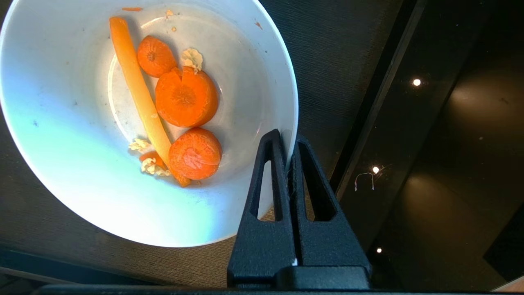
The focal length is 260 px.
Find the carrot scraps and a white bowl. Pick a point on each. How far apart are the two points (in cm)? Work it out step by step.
Carrot scraps: pixel (180, 106), depth ≈ 14.3 cm
White bowl: pixel (135, 123), depth ≈ 15.4 cm
Gap in the image plane ≈ 3.1 cm
Depth gap = 15.4 - 14.3 = 1.1 cm
Straight-line distance = sqrt(gap in the image plane^2 + depth gap^2) = sqrt(3.1^2 + 1.1^2) = 3.3 cm
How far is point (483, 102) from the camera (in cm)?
14.8
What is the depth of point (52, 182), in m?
0.116
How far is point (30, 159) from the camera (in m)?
0.111
